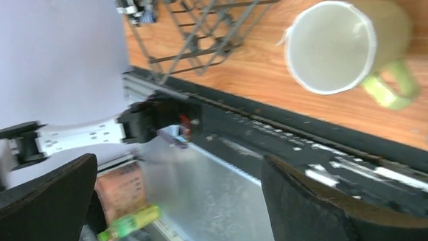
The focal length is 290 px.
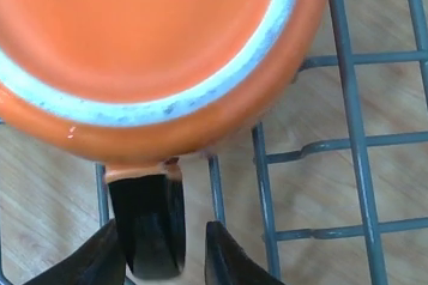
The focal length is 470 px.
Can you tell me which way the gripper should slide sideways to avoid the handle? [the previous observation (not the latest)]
Left.
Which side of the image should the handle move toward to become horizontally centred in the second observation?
Right.
